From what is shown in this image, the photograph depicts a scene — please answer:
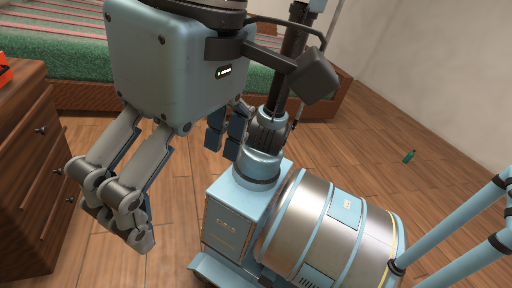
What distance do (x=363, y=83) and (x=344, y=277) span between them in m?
4.64

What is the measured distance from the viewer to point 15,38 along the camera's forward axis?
1470 mm

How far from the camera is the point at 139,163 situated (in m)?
0.13

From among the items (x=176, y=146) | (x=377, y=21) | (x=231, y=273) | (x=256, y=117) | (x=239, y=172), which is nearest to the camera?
(x=256, y=117)

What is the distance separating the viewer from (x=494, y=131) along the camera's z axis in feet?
9.12

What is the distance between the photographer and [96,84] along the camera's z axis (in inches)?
68.38

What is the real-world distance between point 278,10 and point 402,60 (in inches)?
90.22

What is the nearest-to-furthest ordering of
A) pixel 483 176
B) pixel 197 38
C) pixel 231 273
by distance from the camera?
1. pixel 197 38
2. pixel 231 273
3. pixel 483 176

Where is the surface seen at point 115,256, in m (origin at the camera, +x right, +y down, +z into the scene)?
(-0.710, 0.568, 1.134)

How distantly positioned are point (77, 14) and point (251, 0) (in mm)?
2128

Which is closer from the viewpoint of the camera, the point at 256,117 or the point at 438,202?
the point at 256,117

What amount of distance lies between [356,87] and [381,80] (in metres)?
0.46

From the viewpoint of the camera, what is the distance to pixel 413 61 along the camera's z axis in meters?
3.67

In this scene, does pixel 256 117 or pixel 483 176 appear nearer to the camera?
pixel 256 117

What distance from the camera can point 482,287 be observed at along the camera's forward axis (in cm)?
148.4

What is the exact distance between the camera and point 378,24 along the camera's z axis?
13.250ft

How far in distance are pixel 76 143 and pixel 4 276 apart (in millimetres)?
948

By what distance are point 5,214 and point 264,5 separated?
3.53m

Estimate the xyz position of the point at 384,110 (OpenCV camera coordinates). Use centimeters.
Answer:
(209.8, -54.7, 366.7)

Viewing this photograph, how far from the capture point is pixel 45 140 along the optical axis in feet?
3.18

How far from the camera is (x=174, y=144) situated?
1881mm

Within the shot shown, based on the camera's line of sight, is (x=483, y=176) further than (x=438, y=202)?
Yes

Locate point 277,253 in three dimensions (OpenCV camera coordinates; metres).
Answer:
(0.076, 0.385, 0.789)
